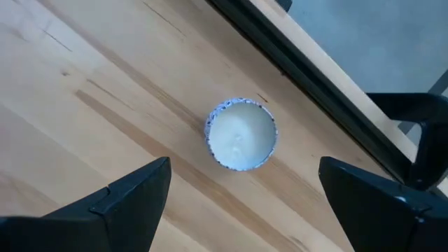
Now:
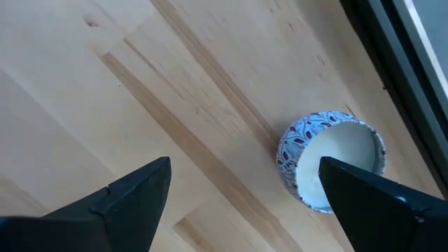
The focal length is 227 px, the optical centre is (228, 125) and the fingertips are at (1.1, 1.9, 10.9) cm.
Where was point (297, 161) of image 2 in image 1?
[207, 135]
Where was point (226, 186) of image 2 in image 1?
[179, 168]
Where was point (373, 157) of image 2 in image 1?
[271, 124]
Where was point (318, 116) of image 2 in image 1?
[221, 103]
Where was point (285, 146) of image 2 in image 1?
[203, 128]
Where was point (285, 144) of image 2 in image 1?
[205, 127]
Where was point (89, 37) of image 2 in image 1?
[64, 82]
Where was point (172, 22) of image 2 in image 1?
[115, 61]
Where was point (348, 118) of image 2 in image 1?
[239, 100]
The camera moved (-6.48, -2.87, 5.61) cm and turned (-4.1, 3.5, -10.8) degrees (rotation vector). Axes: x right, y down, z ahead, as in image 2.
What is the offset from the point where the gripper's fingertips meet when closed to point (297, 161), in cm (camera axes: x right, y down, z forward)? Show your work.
Same point in image 1: (207, 135)
Lens distortion: small
Corrected for the turn = (207, 135) rotated by (4.1, -3.5, 10.8) degrees = (193, 113)
Disparity in x = 193 - 297 = -104 px
Pixels from centre = 193 - 228 = -35 px
Depth = (focal length * move right - pixels from centre * move ahead) / disparity = (227 * (-6.48) - (-35) * 5.61) / (-104) = (-1470.96 - (-196.35)) / (-104) = -1274.61 / (-104) = 12.3 cm
Right of the camera = (x - centre x) * depth / focal length = (297 - 228) * 12.3 / 227 = 3.7 cm
Down from the camera = (y - centre y) * depth / focal length = (161 - 125) * 12.3 / 227 = 2.0 cm
From the fingertips = (right, down, depth) - fingertips = (3.7, 2.0, 12.3) - (1.1, 1.9, 10.9) = (2.6, 0.1, 1.4) cm
If I closed now, would that point be between the fingertips? maybe
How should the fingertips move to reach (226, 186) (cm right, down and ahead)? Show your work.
Same point in image 1: (179, 168)
Lens distortion: small
Corrected for the turn = (179, 168) rotated by (4.1, -3.5, 10.8) degrees = (159, 141)
Disparity in x = 159 - 226 = -67 px
Pixels from centre = 159 - 228 = -69 px
Depth = (focal length * move right - pixels from centre * move ahead) / disparity = (227 * (-6.48) - (-69) * 5.61) / (-67) = (-1470.96 - (-387.09)) / (-67) = -1083.87 / (-67) = 16.2 cm
Right of the camera = (x - centre x) * depth / focal length = (226 - 228) * 16.2 / 227 = -0.1 cm
Down from the camera = (y - centre y) * depth / focal length = (186 - 125) * 16.2 / 227 = 4.4 cm
From the fingertips = (right, down, depth) - fingertips = (-0.1, 4.4, 16.2) - (1.1, 1.9, 10.9) = (-1.2, 2.5, 5.3) cm
If I closed now, would that point be between the fingertips? no
